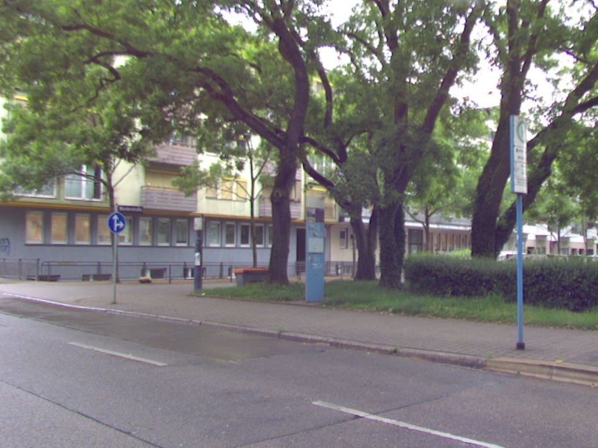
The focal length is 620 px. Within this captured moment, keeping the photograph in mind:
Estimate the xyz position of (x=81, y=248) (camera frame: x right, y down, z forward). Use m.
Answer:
(-12.30, 1.40, 37.68)

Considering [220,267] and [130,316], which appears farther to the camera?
[220,267]

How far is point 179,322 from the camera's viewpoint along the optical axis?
14.5 m

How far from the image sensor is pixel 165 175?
40675 millimetres

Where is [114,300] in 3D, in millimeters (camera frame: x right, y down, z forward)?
(-5917, 2423, 21258)

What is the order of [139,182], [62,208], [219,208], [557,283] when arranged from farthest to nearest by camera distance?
[219,208] > [139,182] > [62,208] > [557,283]

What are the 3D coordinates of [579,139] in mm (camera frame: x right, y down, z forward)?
(9419, -2783, 19952)

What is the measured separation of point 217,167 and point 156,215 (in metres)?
5.06

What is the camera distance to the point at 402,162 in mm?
18472

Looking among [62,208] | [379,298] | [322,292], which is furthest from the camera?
[62,208]

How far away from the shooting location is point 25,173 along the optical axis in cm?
2634

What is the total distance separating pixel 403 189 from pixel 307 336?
892cm

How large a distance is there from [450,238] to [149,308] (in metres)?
51.6

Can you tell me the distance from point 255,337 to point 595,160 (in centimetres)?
1276

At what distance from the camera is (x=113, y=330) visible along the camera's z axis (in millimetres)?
13207

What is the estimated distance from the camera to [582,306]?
1360cm

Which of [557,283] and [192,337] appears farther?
[557,283]

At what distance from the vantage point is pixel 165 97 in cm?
2254

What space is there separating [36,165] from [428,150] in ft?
51.9

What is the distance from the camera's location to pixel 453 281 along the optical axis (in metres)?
16.0

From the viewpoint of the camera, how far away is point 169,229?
41754 millimetres

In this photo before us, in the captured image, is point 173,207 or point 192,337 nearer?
point 192,337

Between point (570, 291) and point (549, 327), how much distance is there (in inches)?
125
